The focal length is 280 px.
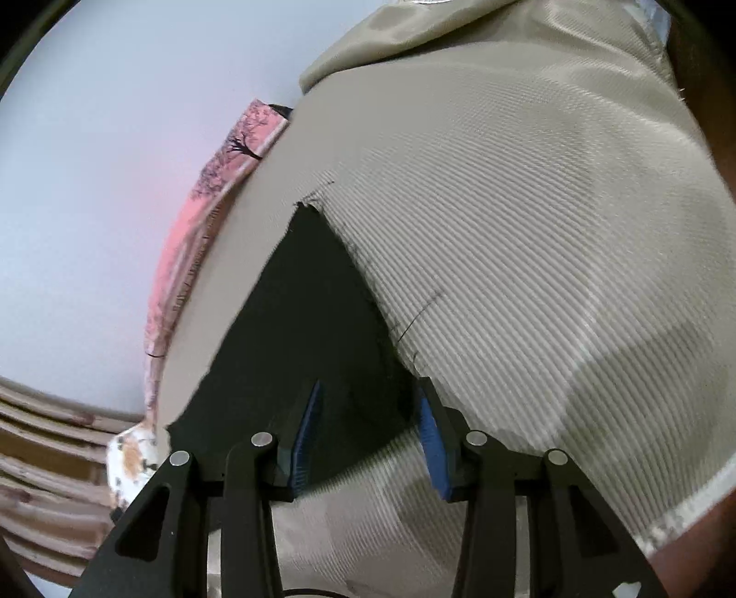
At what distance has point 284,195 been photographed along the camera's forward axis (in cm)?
29.5

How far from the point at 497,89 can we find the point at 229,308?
352 millimetres

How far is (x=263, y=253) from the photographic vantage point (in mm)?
290

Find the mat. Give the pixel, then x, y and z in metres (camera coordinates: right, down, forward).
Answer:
(530, 229), at (0.073, -0.035, 0.106)

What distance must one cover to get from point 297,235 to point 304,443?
0.597 feet

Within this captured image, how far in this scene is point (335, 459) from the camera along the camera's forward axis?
14.0 cm

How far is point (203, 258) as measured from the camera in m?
0.510

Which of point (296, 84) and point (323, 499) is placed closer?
point (323, 499)

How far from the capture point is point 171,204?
55.3 cm

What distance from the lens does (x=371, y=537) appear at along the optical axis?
0.111 metres

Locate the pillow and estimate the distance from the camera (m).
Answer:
(221, 185), 0.421 m

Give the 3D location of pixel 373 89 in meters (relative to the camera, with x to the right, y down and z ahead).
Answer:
(0.009, -0.236, 0.235)

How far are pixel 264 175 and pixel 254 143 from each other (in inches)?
3.40

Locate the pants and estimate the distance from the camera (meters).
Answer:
(312, 312), 0.187 meters

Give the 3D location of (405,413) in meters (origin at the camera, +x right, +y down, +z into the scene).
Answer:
(0.018, 0.047, 0.122)

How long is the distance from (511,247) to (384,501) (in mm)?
133

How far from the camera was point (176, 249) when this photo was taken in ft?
1.518

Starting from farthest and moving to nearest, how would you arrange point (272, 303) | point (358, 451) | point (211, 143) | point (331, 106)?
point (211, 143)
point (331, 106)
point (272, 303)
point (358, 451)

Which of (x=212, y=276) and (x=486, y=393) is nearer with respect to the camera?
(x=486, y=393)

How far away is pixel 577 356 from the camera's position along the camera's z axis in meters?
0.082
